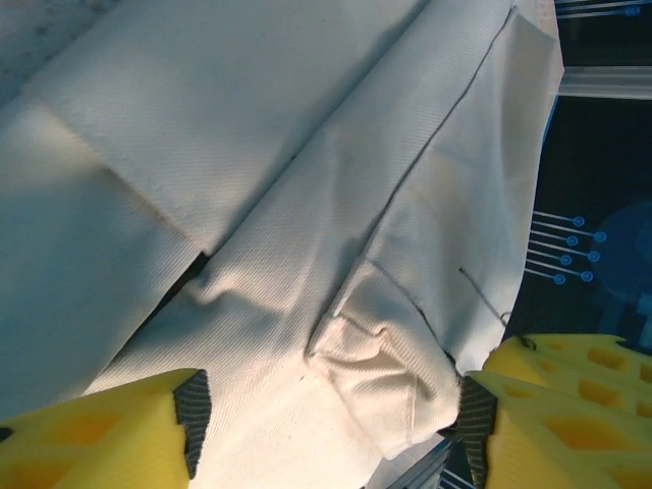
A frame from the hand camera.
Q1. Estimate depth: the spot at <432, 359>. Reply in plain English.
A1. The distance between the lens and the spot at <432, 359> is 5.3 inches.

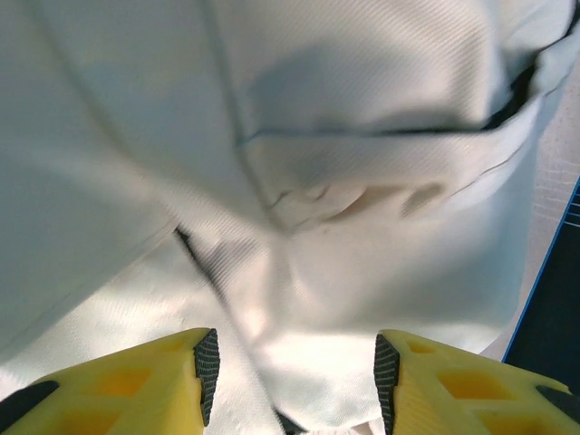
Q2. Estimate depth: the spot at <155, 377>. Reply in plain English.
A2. The distance between the lens and the spot at <155, 377> is 2.7 inches.

